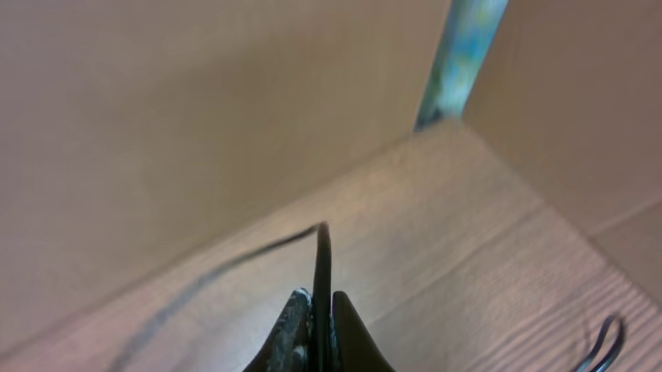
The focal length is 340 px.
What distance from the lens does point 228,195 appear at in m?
0.346

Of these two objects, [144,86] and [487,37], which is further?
[487,37]

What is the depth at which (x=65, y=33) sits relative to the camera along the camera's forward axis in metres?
0.171

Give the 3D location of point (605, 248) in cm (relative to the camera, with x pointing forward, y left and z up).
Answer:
(36.0, -30.1, -7.0)

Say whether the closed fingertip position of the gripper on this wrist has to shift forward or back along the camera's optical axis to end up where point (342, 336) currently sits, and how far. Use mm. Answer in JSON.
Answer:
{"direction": "back", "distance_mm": 28}

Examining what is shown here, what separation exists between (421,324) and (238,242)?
0.727 feet

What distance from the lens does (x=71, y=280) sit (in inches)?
12.25

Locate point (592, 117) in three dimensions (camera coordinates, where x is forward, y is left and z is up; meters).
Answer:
(0.302, -0.241, 0.061)

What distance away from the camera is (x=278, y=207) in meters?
0.416

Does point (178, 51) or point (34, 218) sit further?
point (34, 218)

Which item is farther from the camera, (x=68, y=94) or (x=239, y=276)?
(x=239, y=276)

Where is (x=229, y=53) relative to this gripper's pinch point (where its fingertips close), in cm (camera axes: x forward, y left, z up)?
(13.5, 6.8, 12.5)

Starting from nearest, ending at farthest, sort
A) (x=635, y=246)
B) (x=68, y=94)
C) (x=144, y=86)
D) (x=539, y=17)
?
(x=68, y=94) → (x=144, y=86) → (x=539, y=17) → (x=635, y=246)

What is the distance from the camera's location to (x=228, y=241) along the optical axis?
397mm

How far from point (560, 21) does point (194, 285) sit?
44.0cm

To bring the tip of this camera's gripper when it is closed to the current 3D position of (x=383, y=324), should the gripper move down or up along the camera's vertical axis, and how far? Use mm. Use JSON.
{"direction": "down", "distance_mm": 109}

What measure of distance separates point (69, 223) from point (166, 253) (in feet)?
0.369

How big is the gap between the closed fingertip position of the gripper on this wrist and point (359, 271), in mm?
285

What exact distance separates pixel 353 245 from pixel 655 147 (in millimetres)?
281

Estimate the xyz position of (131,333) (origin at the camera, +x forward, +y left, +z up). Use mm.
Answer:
(353, 208, -159)

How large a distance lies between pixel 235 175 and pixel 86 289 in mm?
190

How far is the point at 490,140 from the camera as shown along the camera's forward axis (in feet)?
1.421

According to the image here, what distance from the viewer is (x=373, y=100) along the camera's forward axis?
0.364m

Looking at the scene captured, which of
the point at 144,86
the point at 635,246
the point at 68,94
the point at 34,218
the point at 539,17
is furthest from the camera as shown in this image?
the point at 635,246

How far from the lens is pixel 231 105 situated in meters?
0.264

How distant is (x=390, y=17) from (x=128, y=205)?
10.80 inches

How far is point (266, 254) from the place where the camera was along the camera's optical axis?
387 millimetres
